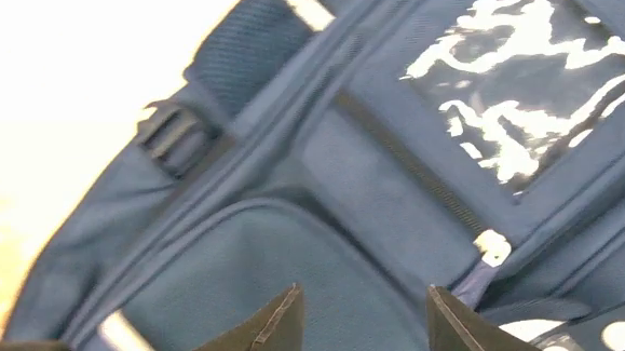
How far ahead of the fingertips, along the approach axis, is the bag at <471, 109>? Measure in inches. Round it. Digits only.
4
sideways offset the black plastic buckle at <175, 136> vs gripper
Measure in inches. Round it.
left by 3
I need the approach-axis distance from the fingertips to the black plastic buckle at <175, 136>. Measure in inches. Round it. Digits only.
3
